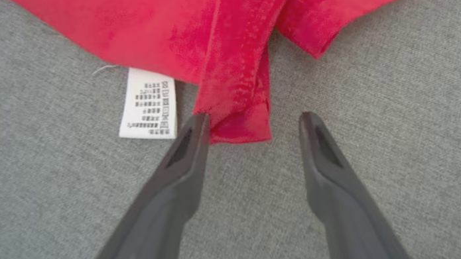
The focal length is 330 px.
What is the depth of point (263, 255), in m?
0.12
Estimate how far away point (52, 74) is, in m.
0.14
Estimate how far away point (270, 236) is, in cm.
11.8
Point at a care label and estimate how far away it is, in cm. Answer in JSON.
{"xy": [148, 122], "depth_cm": 12.7}
